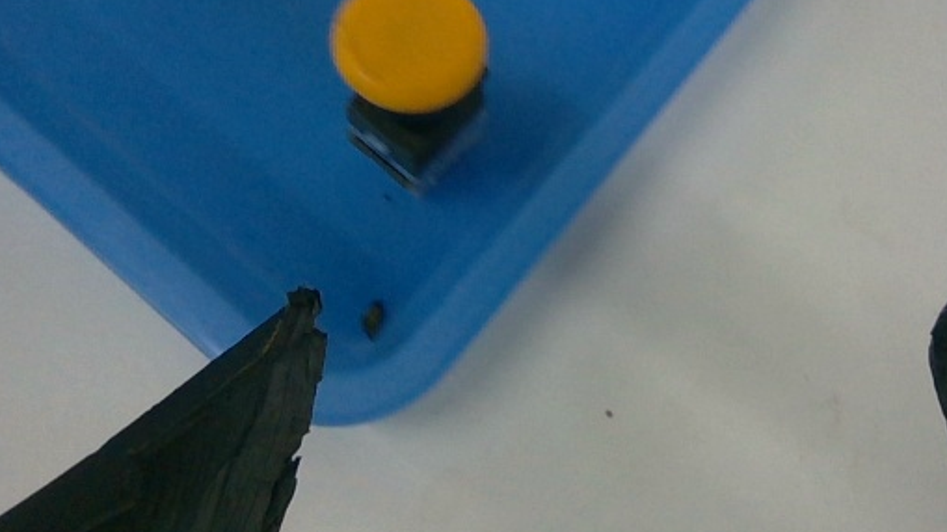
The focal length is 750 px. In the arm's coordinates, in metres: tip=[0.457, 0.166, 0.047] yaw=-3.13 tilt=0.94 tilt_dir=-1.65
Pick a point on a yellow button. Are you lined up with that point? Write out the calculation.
Yellow button: at (408, 32)
Spot straight below the gripper: (532, 410)
Error right in the image ≈ -0.041 m
Error up in the image ≈ 0.083 m
Image right, in the arm's axes = (cos(yaw), sin(yaw)) = (cos(-3.13), sin(-3.13)) = (-1.000, -0.012)
Image up, in the arm's axes = (-sin(yaw), cos(yaw)) = (0.012, -1.000)
Move = error right × image right + error up × image up = -0.041 × (-1.000, -0.012) + 0.083 × (0.012, -1.000) = (0.042, -0.083) m
New position = tip + move = (0.457, 0.166) + (0.042, -0.083) = (0.499, 0.083) m
Distance to move = √(0.042² + (-0.083)²) = 0.093 m
Lined up (within 0.02 m)? 0.093 ≥ 0.02, so no
